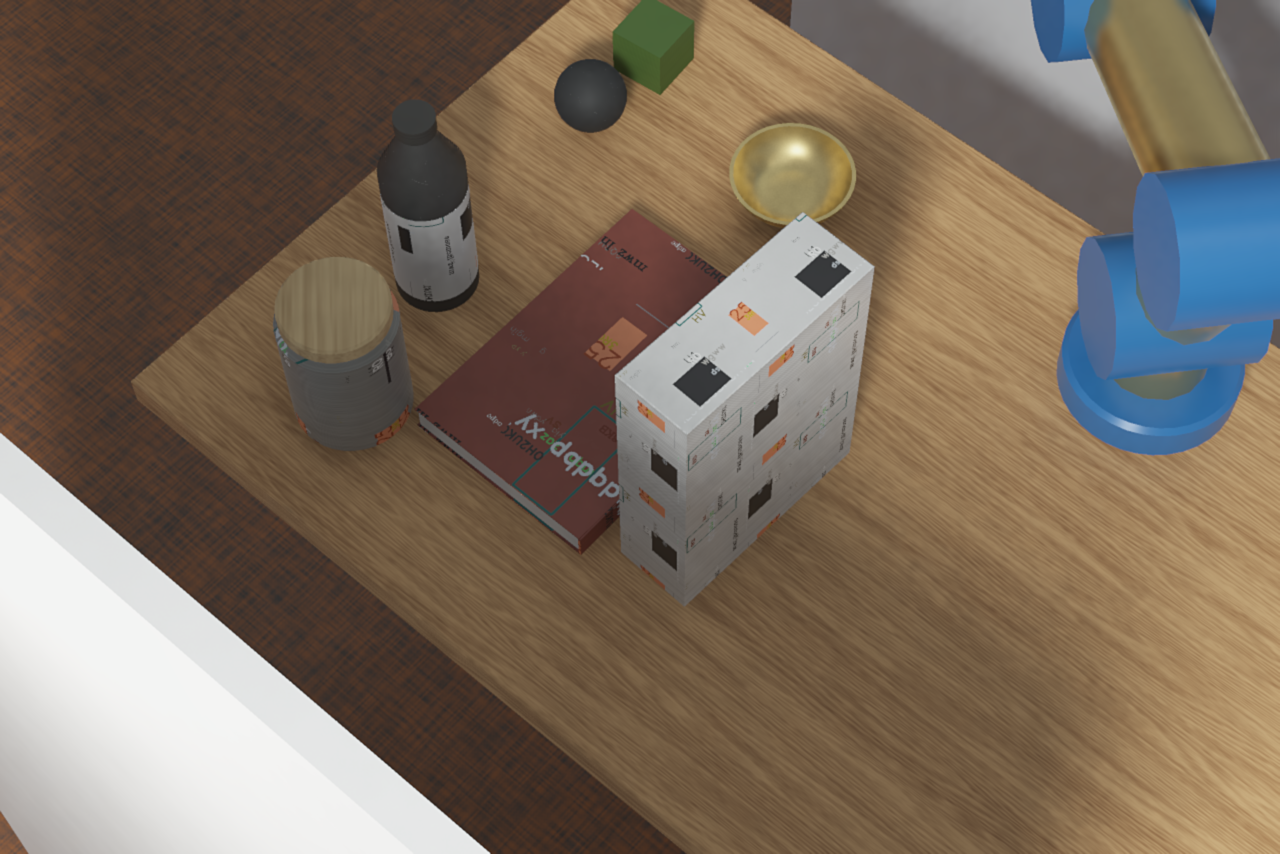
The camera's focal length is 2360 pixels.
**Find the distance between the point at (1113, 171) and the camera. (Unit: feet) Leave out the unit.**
6.9

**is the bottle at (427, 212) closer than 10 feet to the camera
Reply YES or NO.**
YES

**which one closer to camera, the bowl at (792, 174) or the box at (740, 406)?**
box

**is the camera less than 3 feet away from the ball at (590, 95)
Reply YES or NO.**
NO

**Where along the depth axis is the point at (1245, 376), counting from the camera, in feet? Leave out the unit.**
5.7

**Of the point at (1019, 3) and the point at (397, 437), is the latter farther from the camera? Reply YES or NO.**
NO

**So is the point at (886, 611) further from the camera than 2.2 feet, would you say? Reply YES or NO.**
YES

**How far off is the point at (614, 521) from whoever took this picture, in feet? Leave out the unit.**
5.5

